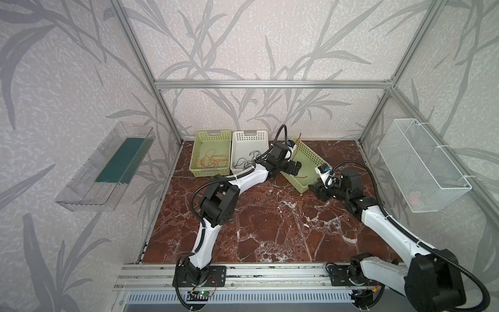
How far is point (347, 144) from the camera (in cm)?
122.4
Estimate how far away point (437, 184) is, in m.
0.606
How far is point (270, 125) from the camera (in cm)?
120.1
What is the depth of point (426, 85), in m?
0.802
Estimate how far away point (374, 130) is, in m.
1.168
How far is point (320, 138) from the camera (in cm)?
128.0
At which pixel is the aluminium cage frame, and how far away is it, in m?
(473, 174), 0.617 m
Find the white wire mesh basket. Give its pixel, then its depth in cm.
(431, 180), 62.6 cm
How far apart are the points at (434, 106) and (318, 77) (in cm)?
49.5
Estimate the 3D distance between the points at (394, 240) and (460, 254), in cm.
41.0
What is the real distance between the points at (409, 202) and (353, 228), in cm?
25.8
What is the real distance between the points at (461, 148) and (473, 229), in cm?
26.7
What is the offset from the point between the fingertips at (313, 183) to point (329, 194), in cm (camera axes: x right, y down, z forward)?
3.6, 2.9, -10.9
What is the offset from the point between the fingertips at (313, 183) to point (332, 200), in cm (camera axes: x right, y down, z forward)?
12.9, 10.6, 11.5
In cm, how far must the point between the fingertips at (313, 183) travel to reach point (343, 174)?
20.4
